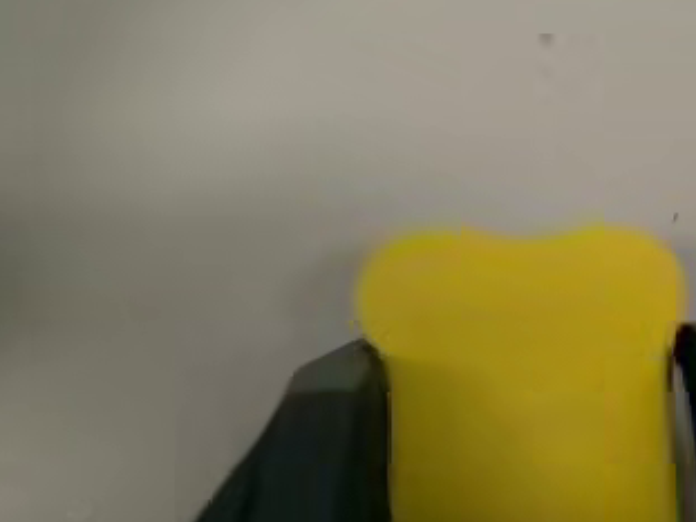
What is the distance between the camera and the spot at x=571, y=442, in cm? Round it. Reply in plain English.
Answer:
In this image, the depth of the spot at x=571, y=442 is roughly 9 centimetres.
Need the farther of the spot at x=399, y=480 and the spot at x=535, y=117 from the camera. Reply in plain English.
Answer:
When the spot at x=399, y=480 and the spot at x=535, y=117 are compared by camera distance, the farther is the spot at x=535, y=117.
distance from camera to the spot at x=538, y=341, in cm? Round it. Reply in plain English.
Answer:
The range from the camera to the spot at x=538, y=341 is 9 centimetres.
In the actual world, the spot at x=32, y=339 is how far from the spot at x=538, y=341, in cm? Round it. Reply in plain English.
Answer:
distance from the spot at x=32, y=339 to the spot at x=538, y=341 is roughly 7 centimetres
Tell me the distance from the viewpoint to the spot at x=32, y=339. Answer in cm. Round it. Reply in plain English.
Answer:
In this image, the depth of the spot at x=32, y=339 is roughly 12 centimetres.
